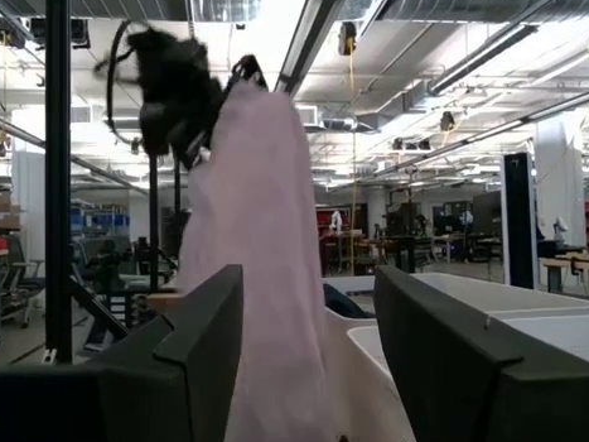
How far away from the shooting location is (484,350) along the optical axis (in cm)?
6.4

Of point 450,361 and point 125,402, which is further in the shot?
point 450,361

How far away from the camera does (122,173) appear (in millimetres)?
5222

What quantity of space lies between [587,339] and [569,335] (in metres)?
0.017

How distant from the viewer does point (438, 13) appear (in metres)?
2.719

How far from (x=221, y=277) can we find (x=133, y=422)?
0.175ft

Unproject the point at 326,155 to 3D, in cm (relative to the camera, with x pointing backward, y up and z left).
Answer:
(-549.8, 87.3, -41.0)

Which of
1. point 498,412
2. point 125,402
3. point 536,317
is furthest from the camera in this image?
point 536,317

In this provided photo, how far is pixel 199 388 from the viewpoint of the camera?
67 mm

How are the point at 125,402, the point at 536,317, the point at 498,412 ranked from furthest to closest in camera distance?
the point at 536,317
the point at 498,412
the point at 125,402

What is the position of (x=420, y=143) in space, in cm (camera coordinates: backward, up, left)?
(-546.7, 102.5, -165.0)

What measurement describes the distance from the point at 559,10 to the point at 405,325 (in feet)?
11.369

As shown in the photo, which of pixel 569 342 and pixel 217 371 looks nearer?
pixel 217 371

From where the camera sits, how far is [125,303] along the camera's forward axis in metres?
2.317

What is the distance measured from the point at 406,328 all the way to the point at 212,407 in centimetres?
4.2

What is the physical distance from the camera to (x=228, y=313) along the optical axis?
0.087 meters

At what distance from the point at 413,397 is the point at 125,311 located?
97.84 inches

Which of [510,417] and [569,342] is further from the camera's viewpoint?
[569,342]

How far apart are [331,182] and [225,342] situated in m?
5.475

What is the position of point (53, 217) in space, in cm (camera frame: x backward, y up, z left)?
(-72.8, 0.6, 45.1)

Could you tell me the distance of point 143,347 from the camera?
6.1 cm

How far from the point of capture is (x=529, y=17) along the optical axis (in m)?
2.812

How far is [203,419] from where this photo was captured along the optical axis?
0.231 feet
